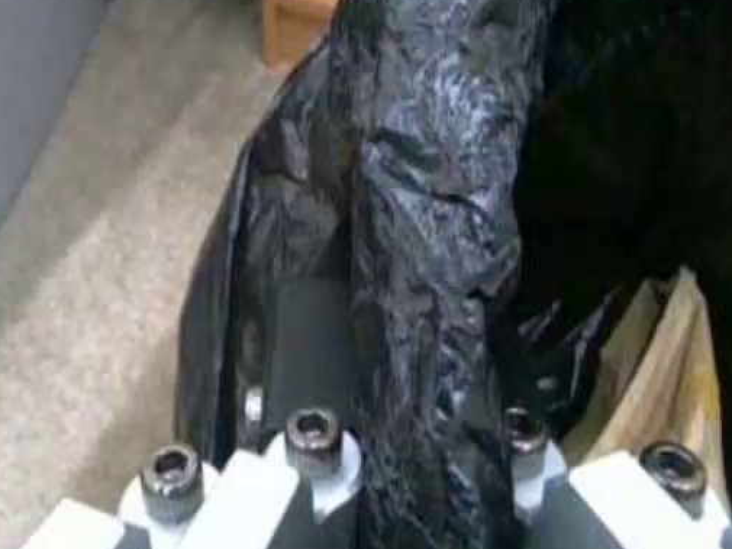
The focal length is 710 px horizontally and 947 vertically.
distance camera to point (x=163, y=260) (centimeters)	56.2
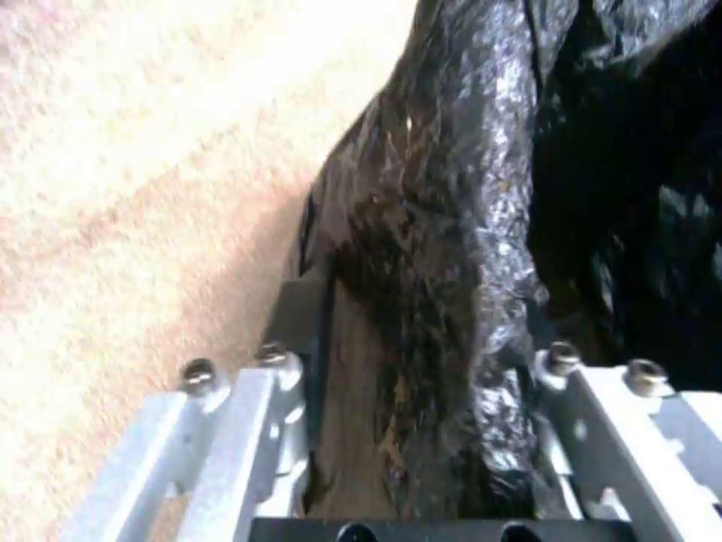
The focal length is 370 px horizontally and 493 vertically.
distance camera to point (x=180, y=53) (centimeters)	27.1
